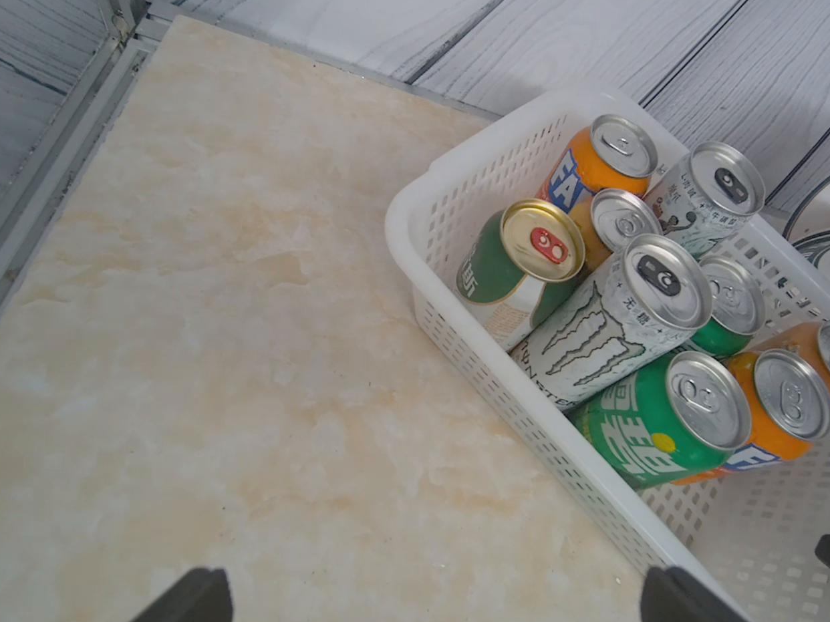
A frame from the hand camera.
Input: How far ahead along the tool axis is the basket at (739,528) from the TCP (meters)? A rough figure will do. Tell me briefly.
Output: Around 0.16 metres forward.
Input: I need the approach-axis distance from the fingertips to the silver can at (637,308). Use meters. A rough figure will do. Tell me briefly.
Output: About 0.15 metres.
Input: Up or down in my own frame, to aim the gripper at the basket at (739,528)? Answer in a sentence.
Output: It's down in the gripper's frame.
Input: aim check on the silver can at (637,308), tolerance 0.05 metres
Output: no
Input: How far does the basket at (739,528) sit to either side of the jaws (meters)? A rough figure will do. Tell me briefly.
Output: Roughly 0.23 metres right for the basket at (739,528).
